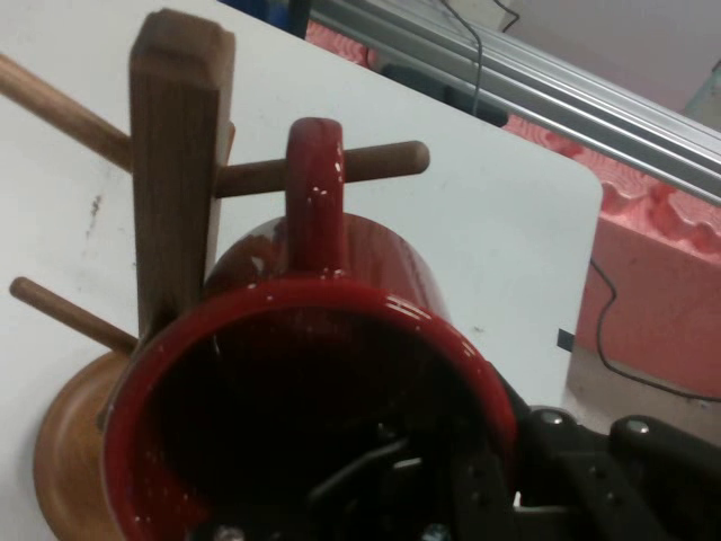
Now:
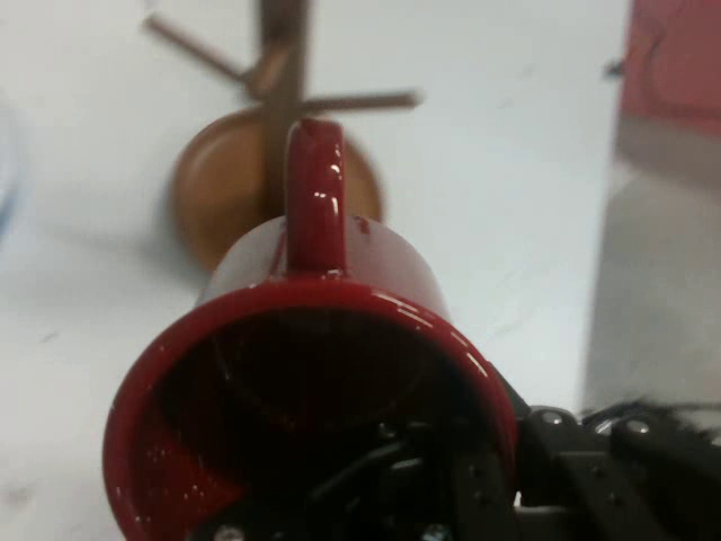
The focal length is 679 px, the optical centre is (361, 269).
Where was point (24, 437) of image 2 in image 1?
out of view
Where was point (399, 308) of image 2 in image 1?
moved
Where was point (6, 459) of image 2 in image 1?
out of view
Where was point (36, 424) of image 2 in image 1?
out of view
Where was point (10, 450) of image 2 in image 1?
out of view
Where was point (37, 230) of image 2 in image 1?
out of view
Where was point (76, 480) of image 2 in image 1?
out of view
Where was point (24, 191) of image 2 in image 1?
out of view
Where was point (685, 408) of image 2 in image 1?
out of view
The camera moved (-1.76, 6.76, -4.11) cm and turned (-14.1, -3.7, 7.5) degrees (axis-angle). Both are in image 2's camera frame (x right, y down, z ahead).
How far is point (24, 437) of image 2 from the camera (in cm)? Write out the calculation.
In image 1: out of view, so can't triangulate
Depth by eye: about 40.9 cm
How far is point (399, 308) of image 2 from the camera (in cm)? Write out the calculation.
In image 1: it moved, so can't triangulate
Depth by eye: about 12.5 cm
